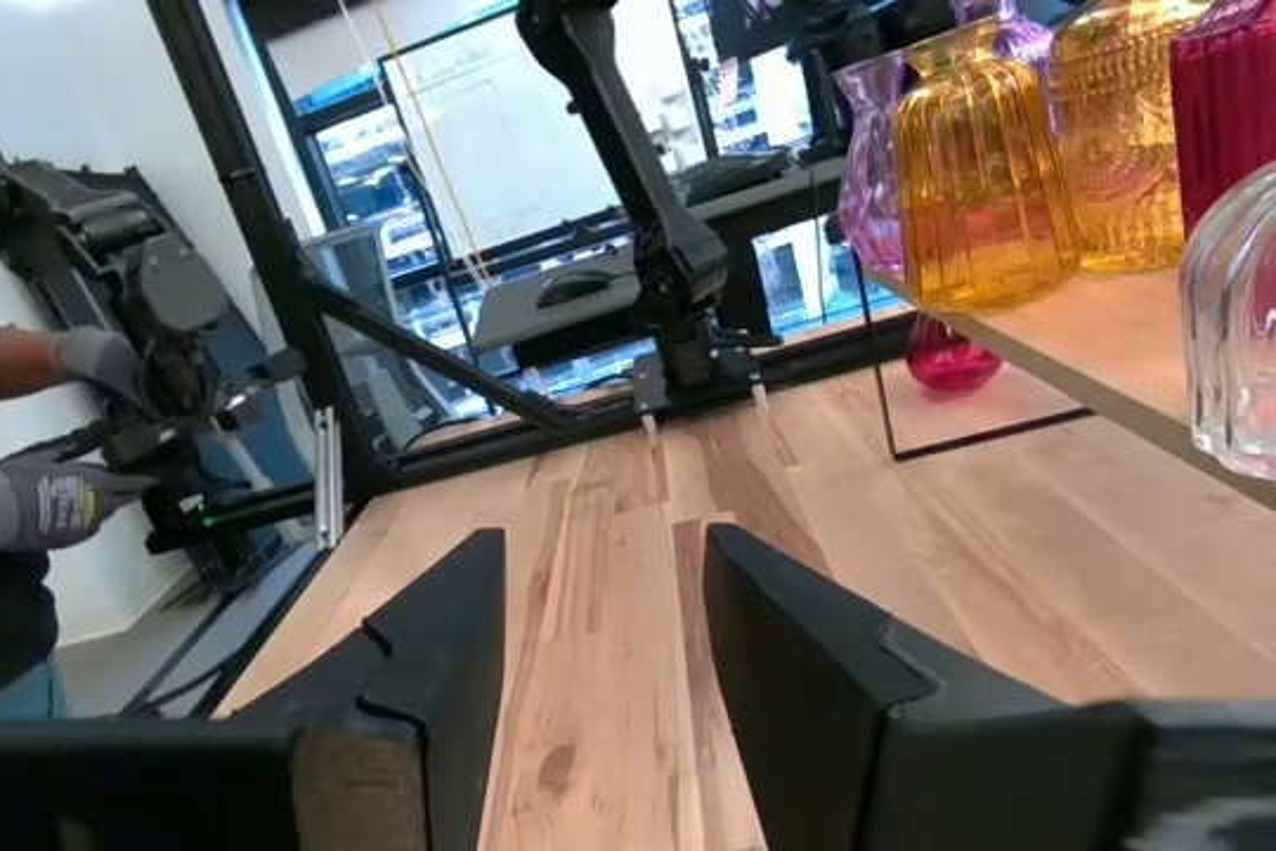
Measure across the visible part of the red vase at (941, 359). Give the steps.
Actual span ≈ 6.5 cm
Edges: (909, 340), (982, 384)
Span in pixels = sqrt((982 - 909)^2 + (384 - 340)^2) = 85 px
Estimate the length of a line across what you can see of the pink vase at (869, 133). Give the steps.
Actual span ≈ 10.8 cm
Edges: (866, 265), (871, 60)
Span in pixels = sqrt((871 - 866)^2 + (265 - 60)^2) = 205 px
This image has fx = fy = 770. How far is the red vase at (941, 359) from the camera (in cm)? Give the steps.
Distance from the camera = focal length * actual span / span in pixels = 770 * 6.5 / 85 = 58.9 cm
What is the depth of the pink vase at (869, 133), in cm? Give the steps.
Distance from the camera = focal length * actual span / span in pixels = 770 * 10.8 / 205 = 40.6 cm
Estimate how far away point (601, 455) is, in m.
0.730
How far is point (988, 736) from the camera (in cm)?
4.9
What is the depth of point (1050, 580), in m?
0.372
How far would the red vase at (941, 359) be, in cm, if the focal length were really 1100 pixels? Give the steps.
Distance from the camera = focal length * actual span / span in pixels = 1100 * 6.5 / 85 = 84.1 cm
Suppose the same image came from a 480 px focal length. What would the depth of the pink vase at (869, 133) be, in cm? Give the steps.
Distance from the camera = focal length * actual span / span in pixels = 480 * 10.8 / 205 = 25.3 cm
